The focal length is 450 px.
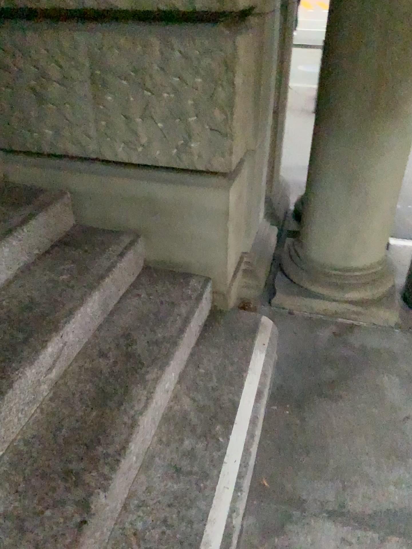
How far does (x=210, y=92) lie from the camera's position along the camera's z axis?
1.54m

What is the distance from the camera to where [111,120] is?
66.1 inches

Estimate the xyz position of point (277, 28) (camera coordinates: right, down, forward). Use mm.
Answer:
(356, -1197, 2260)

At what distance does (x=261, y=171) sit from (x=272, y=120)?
1.36 feet

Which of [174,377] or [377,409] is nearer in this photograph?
[174,377]

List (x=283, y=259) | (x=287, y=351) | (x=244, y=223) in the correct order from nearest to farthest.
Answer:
1. (x=287, y=351)
2. (x=244, y=223)
3. (x=283, y=259)

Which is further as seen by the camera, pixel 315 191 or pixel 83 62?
pixel 315 191

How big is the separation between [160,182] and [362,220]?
917mm

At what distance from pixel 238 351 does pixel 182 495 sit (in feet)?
1.98

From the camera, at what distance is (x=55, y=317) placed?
1426 mm

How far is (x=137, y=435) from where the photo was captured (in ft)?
4.32

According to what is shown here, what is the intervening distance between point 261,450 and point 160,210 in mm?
976

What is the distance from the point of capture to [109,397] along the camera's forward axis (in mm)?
1375

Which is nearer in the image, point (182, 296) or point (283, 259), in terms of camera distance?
point (182, 296)

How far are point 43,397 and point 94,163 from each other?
95 cm

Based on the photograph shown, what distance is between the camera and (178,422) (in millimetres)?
1483

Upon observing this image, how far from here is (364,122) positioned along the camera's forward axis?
5.86 ft

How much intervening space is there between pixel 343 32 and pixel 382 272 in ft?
3.48

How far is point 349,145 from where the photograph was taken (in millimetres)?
1845

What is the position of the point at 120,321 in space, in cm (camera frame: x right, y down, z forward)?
(-31, 19, 167)

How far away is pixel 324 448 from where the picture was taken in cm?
158

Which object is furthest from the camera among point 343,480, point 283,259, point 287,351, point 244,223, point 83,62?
point 283,259

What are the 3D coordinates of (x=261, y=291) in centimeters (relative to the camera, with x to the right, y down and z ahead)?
(29, 12, 235)
